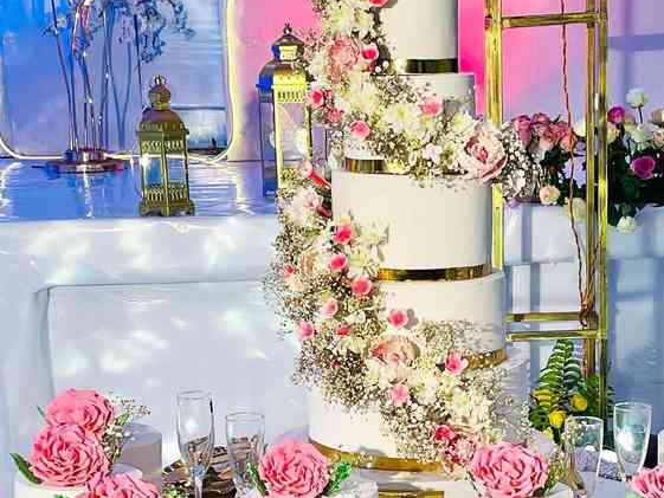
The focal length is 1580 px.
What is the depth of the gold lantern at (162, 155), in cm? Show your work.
Opposite edges: (162, 76), (166, 217)
Physical span: about 39.8 cm
Span in pixels = sqrt((166 - 162)^2 + (217 - 76)^2) = 141 px
Distance from the camera = focal length * physical span / span in pixels = 1580 * 39.8 / 141 = 446.0 cm
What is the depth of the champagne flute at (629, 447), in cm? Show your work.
Opposite edges: (627, 402), (627, 482)
Physical span: about 12.3 cm
Span in pixels = 482 - 402 = 80 px
Distance from the camera = focal length * physical span / span in pixels = 1580 * 12.3 / 80 = 242.9 cm
